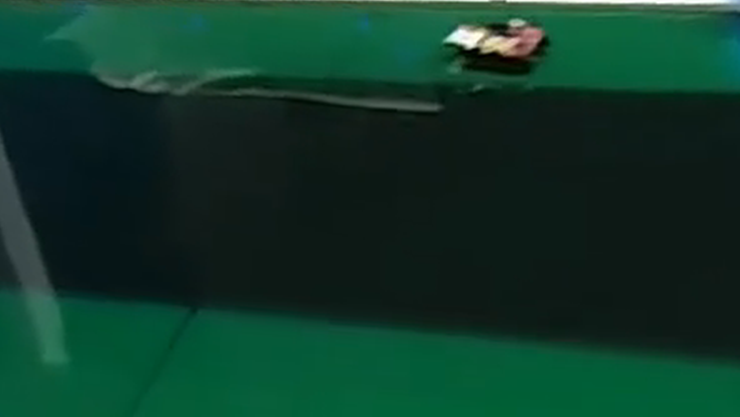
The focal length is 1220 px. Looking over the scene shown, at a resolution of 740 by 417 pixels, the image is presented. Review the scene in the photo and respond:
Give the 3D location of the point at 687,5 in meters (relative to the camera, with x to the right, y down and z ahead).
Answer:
(0.190, -0.121, 0.722)

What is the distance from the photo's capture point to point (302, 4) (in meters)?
0.790

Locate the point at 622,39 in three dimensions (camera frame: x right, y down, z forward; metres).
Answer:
(0.152, -0.102, 0.728)

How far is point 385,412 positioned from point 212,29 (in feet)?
1.207

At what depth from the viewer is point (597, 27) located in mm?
733

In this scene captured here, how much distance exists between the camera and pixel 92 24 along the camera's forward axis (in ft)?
2.924

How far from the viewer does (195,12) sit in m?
0.842

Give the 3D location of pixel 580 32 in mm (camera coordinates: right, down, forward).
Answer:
(128, -107, 732)

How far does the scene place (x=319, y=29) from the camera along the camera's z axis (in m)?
0.794

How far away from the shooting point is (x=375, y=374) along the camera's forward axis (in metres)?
0.573

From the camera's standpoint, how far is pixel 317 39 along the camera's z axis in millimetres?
801

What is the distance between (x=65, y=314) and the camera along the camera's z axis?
1060 mm
